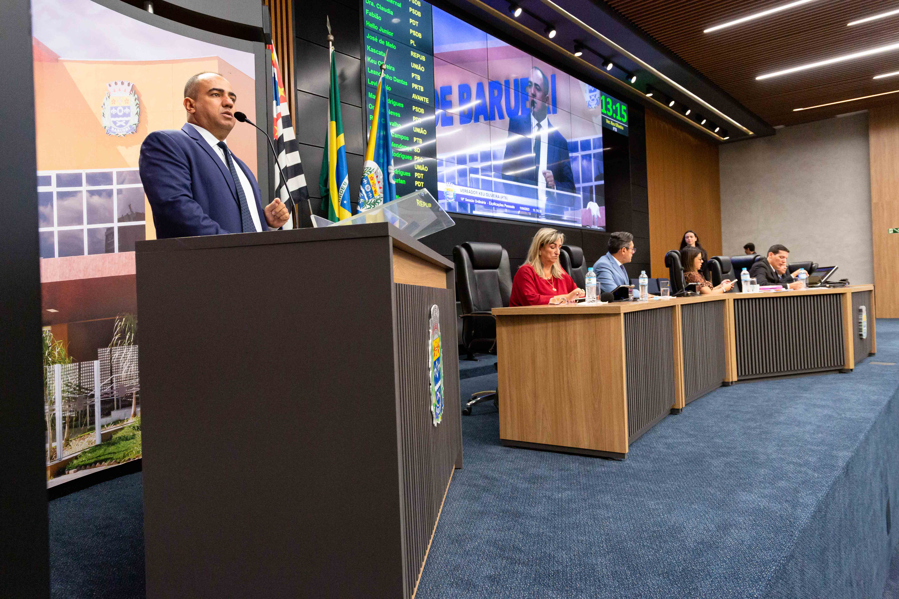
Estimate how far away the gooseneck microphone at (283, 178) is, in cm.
129.5
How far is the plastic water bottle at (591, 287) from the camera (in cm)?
263.3
